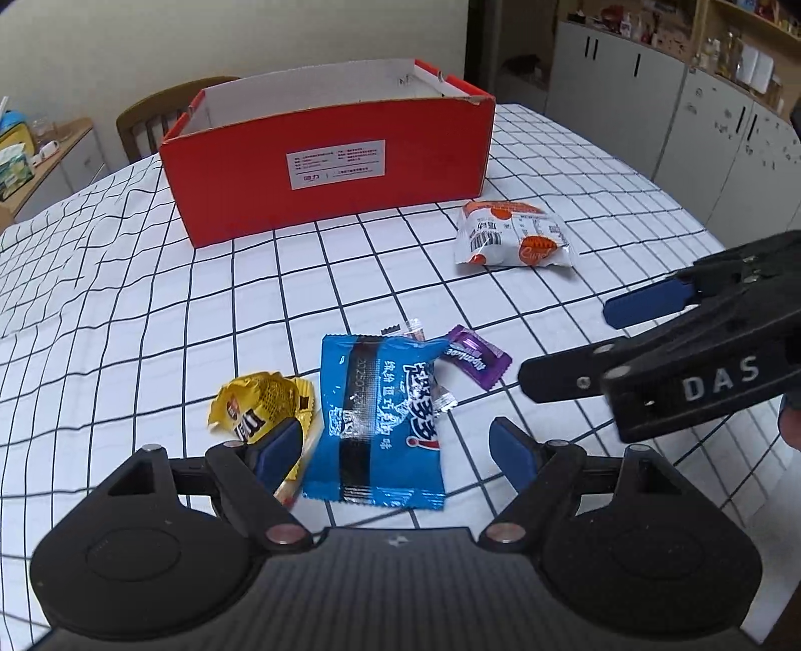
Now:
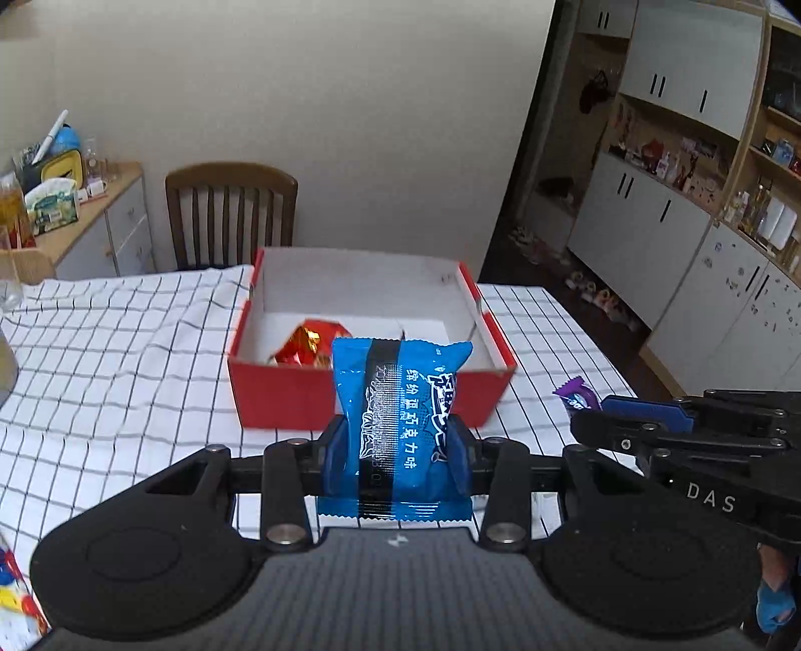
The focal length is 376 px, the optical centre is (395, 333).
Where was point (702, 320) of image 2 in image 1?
[698, 167]
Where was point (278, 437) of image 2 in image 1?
[235, 243]
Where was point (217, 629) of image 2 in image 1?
on the gripper
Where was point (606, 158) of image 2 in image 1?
[566, 26]
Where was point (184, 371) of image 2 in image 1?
[136, 226]
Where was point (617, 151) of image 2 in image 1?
[575, 19]
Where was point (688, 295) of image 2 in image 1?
[678, 144]
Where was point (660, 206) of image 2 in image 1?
[630, 61]
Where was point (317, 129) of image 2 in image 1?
[257, 32]
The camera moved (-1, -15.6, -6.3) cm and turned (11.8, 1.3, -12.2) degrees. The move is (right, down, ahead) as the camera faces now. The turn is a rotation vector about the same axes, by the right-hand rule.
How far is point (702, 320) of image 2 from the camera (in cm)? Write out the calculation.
In image 1: (698, 167)
Lens distortion: too large to triangulate
Depth by eye ≈ 150.5 cm
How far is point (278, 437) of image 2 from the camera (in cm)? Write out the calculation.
In image 1: (235, 243)
Lens distortion: too large to triangulate
Depth by eye ≈ 37.6 cm
